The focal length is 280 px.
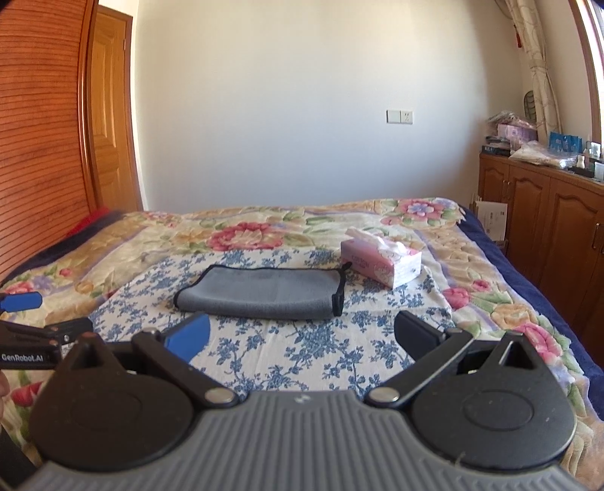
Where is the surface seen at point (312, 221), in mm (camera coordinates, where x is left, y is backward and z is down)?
(-32, -1010, -95)

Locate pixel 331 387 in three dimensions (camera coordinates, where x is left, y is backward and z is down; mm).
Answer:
(-33, -306, 168)

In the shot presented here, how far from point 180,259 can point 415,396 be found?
749 millimetres

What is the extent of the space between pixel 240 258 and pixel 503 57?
219.9cm

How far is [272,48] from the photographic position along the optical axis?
4.977 feet

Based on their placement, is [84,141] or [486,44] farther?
[486,44]

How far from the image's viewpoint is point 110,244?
798mm

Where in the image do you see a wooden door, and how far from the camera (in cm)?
[110,125], 151.2 cm

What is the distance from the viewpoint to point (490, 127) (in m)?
1.482

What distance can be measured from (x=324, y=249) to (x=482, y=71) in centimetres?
182.3

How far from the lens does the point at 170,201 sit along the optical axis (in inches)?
79.22

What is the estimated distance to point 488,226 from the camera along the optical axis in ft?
4.642

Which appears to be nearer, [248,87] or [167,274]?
[167,274]

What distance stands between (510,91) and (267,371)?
2.240 metres

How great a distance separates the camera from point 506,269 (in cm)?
59.1

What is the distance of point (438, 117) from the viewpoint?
1.554m

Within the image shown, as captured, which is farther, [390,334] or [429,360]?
[390,334]

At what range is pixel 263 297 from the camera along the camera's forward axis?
497 mm
